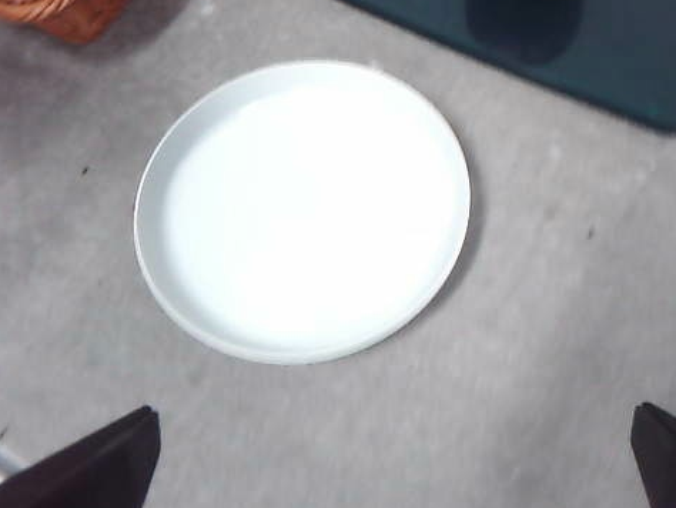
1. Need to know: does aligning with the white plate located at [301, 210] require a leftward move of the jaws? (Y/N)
Y
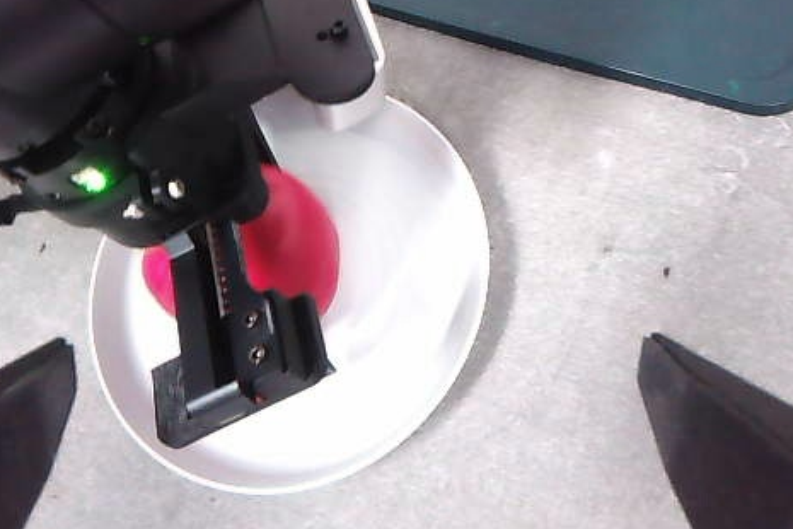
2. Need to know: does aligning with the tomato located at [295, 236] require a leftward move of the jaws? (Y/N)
Y
